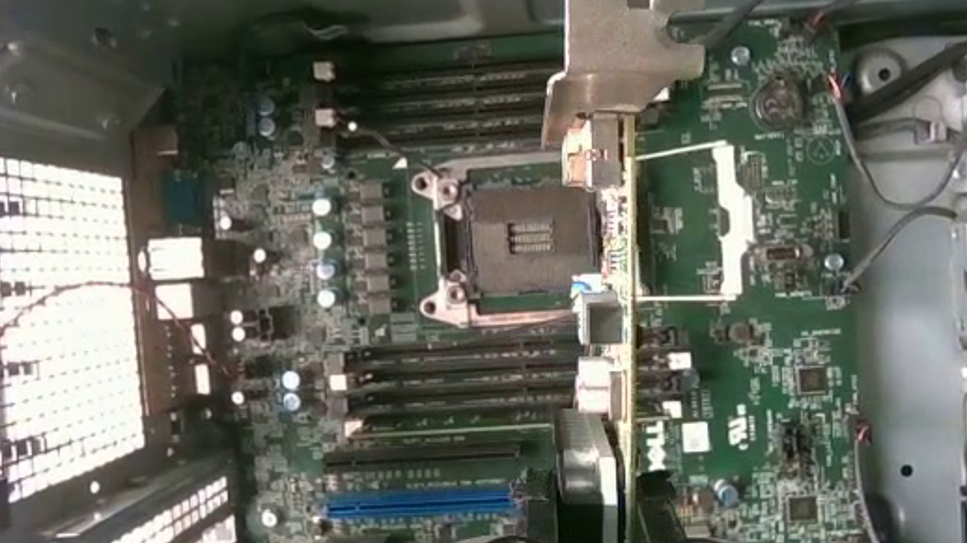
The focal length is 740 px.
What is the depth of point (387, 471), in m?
0.335
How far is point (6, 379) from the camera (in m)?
0.233
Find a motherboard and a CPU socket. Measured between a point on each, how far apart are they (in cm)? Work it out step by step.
Motherboard: at (426, 280), depth ≈ 33.4 cm
CPU socket: at (512, 239), depth ≈ 33.0 cm
Offset across the image ≈ 4.3 cm
Depth offset = 33.4 - 33.0 = 0.4 cm
Total distance = sqrt(offset across the image^2 + depth offset^2) = sqrt(4.3^2 + 0.4^2) = 4.3 cm
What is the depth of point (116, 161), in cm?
29.7
